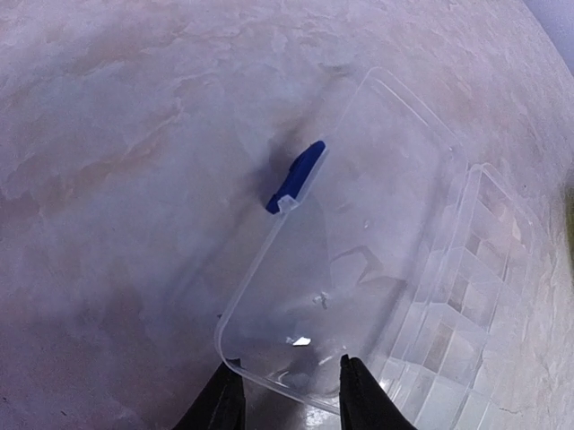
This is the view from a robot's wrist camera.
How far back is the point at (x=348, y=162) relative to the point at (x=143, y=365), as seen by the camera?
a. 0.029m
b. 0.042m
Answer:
b
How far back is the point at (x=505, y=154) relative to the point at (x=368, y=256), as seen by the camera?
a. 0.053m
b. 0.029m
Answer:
a
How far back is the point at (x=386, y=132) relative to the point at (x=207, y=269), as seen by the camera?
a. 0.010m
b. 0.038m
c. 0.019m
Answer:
b
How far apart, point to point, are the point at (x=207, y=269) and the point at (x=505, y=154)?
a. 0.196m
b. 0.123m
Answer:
a
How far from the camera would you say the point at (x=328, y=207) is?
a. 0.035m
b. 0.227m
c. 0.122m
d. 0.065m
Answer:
c
